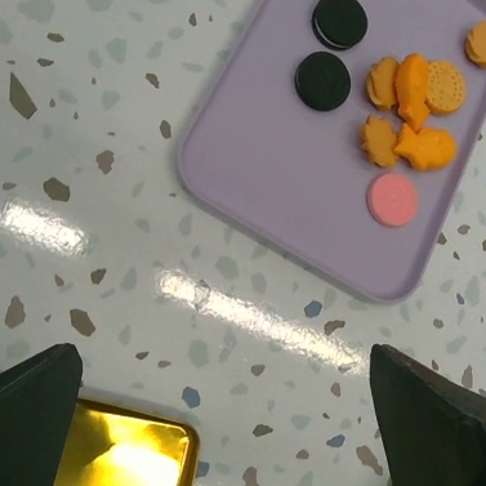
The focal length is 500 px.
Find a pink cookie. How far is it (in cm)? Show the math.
Location: (392, 195)
Edges: (393, 173), (393, 226)
Span in the image = 226 − 173 = 53 px
Actual span ≈ 4.4 cm
Distance from the camera = focal length × actual span ÷ span in the image = 500 × 4.4 ÷ 53 = 41.5 cm
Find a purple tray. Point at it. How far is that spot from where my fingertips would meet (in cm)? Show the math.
Where the fingertips would meet: pixel (222, 354), depth ≈ 14.8 cm
Purple tray: pixel (281, 166), depth ≈ 39.1 cm
Forward = object depth − fingertip depth = 39.1 − 14.8 = 24.3 cm
Right of the fingertips ≈ 3.2 cm
Down from the fingertips ≈ -10.5 cm
Total distance = √(forward² + right² + down²) = √(24.3² + 3.2² + (-10.5)²) = 26.7 cm
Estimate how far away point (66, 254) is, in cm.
34.0
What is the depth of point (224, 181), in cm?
37.6
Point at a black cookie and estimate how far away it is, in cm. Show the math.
Location: (338, 21)
Edges: (319, 1), (359, 41)
Span in the image = √((359 − 319)² + (41 − 1)²) = 57 px
Actual span ≈ 4.5 cm
Distance from the camera = focal length × actual span ÷ span in the image = 500 × 4.5 ÷ 57 = 39.5 cm
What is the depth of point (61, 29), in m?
0.35
